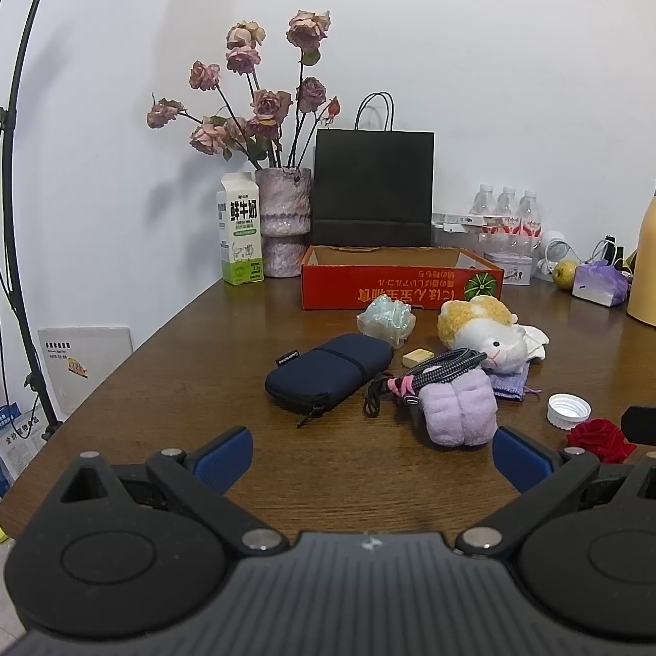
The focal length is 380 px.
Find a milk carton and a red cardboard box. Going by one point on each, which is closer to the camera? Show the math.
Milk carton: pixel (238, 199), depth ≈ 68.4 cm
Red cardboard box: pixel (339, 278), depth ≈ 56.6 cm
Compare the depths: 56.6 < 68.4
Answer: red cardboard box
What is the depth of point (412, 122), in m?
0.795
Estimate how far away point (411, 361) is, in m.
0.397
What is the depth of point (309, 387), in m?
0.312
